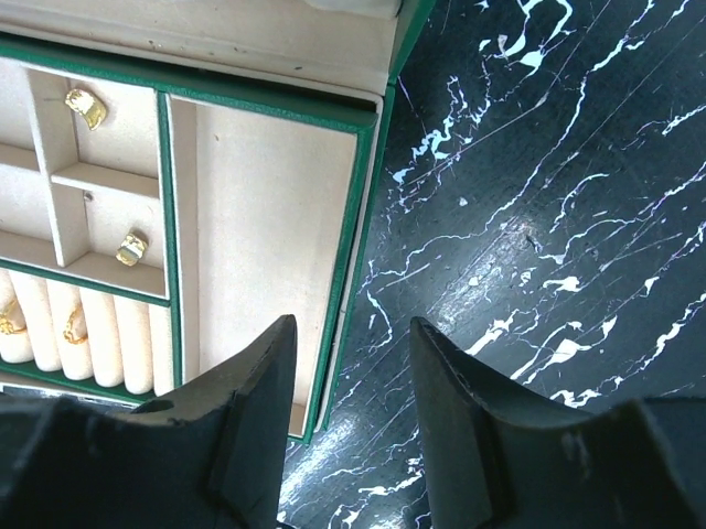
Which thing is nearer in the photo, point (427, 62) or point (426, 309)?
point (427, 62)

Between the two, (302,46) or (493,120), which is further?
(493,120)

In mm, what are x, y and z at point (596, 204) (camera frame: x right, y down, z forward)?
(128, -35, 230)

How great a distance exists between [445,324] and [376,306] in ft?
0.143

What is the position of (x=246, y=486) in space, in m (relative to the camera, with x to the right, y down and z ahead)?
(-0.020, 0.039, 0.076)

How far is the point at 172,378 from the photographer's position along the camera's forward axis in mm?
206

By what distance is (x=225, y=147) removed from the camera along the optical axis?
162 mm

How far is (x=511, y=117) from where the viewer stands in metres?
0.212

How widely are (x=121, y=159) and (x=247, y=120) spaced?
57 millimetres

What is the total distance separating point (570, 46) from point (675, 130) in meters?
0.070

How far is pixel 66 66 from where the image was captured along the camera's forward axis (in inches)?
5.27

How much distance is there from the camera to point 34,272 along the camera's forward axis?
182mm

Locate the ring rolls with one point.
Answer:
(73, 325)

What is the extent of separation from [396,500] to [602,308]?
0.695 feet

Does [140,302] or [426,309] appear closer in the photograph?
[140,302]

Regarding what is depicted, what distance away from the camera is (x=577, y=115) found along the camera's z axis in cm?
21.1

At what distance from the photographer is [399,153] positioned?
0.221m

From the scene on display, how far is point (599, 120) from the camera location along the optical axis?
21.1 cm
